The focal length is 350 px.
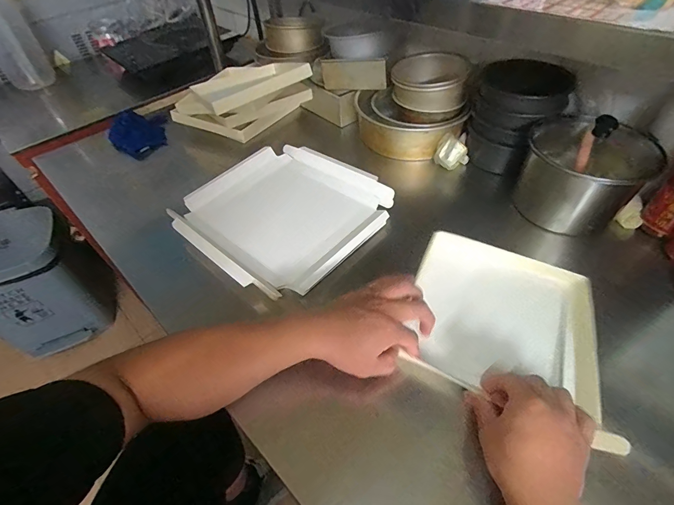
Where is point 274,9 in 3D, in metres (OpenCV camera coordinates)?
(-0.177, -0.692, 0.999)

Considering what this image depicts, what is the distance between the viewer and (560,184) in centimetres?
58.8

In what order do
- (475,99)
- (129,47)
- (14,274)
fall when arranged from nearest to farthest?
(475,99), (14,274), (129,47)

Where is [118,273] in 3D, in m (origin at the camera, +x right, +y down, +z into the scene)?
(-0.809, 0.078, 1.303)

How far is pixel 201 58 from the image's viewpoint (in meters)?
1.042

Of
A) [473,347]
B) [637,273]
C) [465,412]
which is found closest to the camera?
[465,412]

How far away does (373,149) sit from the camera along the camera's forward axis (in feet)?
2.719

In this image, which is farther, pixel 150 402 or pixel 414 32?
pixel 414 32

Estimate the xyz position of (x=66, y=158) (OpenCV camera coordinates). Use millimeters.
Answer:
(-699, -243, 909)

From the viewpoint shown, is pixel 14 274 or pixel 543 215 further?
pixel 14 274

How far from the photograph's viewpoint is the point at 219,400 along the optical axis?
1.367 feet

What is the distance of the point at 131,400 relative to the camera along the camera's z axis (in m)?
0.387

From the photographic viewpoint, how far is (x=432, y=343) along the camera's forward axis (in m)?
0.467

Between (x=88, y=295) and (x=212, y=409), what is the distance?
1117mm

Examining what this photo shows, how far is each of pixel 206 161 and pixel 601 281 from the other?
36.11 inches

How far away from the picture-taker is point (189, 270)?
1472 mm

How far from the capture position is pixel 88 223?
1.114m

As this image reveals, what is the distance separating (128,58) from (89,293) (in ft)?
2.713

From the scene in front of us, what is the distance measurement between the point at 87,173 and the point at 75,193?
0.082 metres

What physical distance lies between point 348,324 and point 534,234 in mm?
462

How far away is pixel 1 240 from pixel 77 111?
46.5 centimetres

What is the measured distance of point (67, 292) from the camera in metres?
1.199

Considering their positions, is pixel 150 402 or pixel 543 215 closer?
pixel 150 402
